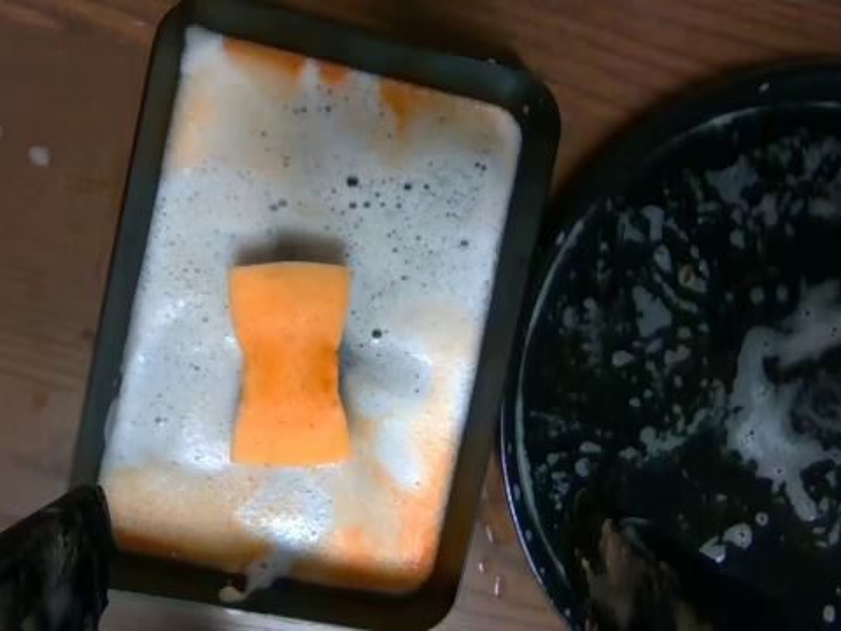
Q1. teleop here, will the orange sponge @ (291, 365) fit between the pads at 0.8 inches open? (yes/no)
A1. no

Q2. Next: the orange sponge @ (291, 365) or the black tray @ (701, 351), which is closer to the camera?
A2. the orange sponge

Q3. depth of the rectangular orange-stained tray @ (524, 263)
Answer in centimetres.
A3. approximately 29.1 centimetres

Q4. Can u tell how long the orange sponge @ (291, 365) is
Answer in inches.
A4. approximately 3.8 inches

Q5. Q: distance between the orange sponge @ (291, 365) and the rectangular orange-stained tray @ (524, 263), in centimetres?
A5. approximately 13.0 centimetres

